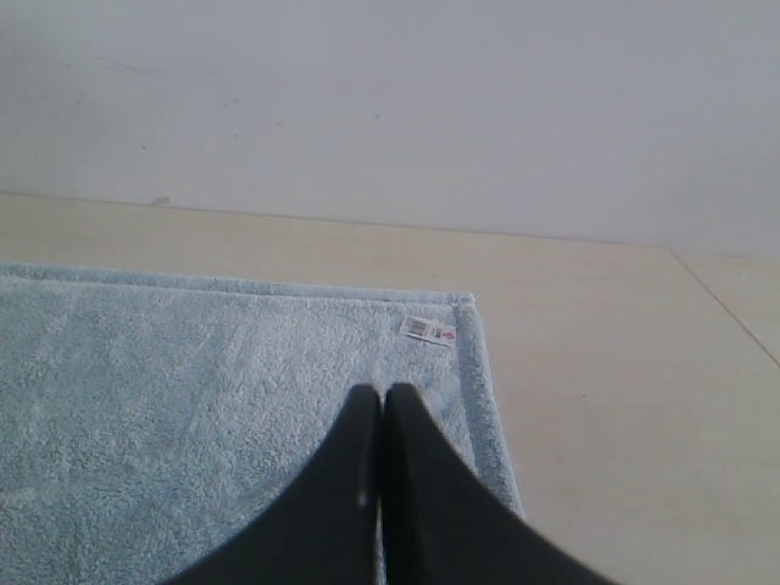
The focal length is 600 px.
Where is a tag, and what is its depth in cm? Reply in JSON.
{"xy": [427, 329], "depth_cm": 51.5}
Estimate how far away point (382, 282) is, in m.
0.583
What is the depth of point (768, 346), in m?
0.541
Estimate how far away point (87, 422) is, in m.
0.379
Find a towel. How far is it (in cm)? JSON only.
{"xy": [183, 391], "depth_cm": 41.5}
